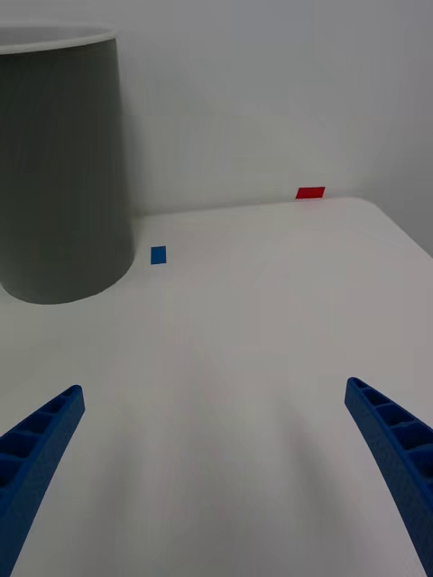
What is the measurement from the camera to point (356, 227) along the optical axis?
1.590 ft

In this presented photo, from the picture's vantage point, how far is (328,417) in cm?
27.4

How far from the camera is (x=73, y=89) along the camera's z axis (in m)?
0.254

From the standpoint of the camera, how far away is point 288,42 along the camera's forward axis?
40.1cm

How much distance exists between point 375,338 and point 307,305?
0.073 metres

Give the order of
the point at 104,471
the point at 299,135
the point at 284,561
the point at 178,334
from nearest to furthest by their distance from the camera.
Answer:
the point at 284,561
the point at 104,471
the point at 178,334
the point at 299,135

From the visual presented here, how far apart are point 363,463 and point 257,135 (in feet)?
1.311

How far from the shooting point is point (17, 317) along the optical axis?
360 mm

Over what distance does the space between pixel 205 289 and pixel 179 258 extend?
0.068 m

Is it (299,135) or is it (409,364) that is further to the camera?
(299,135)

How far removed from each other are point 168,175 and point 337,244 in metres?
0.246

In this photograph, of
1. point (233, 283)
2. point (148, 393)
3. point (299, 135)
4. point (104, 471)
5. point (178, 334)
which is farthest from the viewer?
point (299, 135)

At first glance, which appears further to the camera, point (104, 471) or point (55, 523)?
point (104, 471)

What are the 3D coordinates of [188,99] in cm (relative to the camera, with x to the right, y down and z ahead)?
(-3.3, -22.9, 42.4)

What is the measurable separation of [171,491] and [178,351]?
12.0 centimetres

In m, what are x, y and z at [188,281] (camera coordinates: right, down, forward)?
(-0.031, -0.009, 0.401)

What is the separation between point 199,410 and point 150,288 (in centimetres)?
16.1

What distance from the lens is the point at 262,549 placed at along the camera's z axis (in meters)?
0.210

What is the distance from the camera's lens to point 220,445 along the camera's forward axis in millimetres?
258

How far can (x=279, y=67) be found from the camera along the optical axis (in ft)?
1.366

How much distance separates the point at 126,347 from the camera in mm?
330

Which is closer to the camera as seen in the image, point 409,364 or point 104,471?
point 104,471

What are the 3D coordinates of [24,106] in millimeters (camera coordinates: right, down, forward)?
(-132, -127, 243)
